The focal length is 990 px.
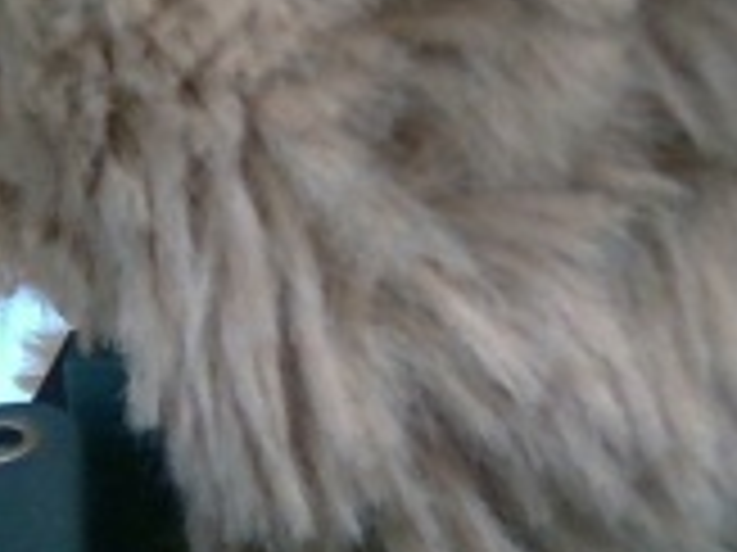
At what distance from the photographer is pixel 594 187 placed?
0.07 m

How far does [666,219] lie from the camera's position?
66mm

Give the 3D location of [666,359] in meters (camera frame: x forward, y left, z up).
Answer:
(0.067, -0.020, -0.005)

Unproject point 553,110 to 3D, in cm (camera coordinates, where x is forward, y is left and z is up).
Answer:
(6.6, -1.2, 1.1)

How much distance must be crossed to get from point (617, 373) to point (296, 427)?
0.02m

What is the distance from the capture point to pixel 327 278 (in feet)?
0.22

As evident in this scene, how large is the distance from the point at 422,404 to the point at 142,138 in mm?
27

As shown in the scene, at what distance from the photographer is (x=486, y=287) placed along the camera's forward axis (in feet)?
0.22

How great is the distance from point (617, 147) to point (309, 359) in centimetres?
2.5

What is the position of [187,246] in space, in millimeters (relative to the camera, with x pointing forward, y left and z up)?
(69, 13, 2)

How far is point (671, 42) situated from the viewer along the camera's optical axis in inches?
2.56

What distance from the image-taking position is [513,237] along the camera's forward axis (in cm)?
6.7

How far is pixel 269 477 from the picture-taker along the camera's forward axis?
6.9 centimetres

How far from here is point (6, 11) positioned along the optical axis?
0.07 meters

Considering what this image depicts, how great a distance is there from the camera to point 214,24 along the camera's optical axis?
67 millimetres
